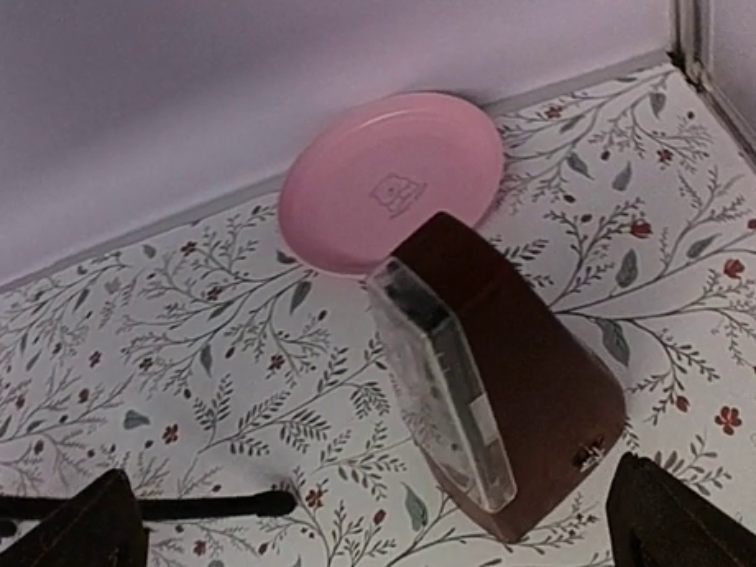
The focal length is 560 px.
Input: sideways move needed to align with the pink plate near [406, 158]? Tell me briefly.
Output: Best guess: 3.2 cm right.
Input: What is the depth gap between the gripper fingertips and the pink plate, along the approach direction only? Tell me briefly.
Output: 40.2 cm forward.
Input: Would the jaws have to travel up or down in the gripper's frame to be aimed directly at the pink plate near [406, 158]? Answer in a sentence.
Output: Move down.
